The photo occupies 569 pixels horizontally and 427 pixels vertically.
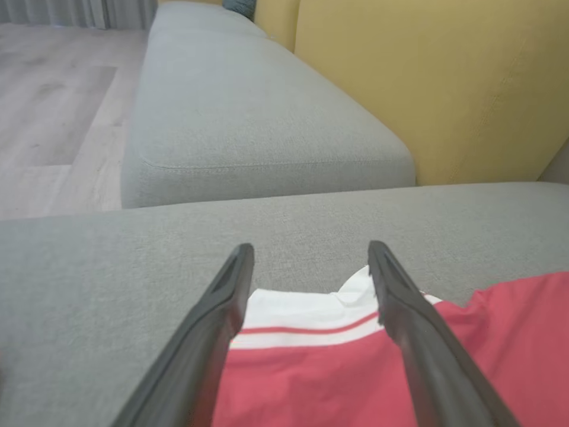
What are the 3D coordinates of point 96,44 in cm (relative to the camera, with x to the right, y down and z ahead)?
(-142.6, -128.7, 230.9)

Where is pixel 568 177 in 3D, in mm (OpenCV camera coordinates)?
(659, -86, 606)

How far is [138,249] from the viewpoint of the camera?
0.265 meters

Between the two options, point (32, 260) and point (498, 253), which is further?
point (498, 253)

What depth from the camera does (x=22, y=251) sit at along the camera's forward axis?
25.6 cm

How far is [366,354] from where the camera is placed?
0.564 feet

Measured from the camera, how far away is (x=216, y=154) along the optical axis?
0.478m

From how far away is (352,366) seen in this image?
0.166m

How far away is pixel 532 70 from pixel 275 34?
140.6cm

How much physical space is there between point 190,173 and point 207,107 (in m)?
0.182

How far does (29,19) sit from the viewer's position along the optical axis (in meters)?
2.665

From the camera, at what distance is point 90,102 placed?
1.436m

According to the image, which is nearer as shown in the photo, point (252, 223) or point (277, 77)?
point (252, 223)

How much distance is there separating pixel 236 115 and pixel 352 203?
312 mm

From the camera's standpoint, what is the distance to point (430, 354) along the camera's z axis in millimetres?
60

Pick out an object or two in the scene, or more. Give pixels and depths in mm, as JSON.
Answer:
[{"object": "yellow back cushion", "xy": [451, 88], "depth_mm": 551}]

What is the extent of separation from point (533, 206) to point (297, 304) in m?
0.419

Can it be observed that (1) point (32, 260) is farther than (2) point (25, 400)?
Yes
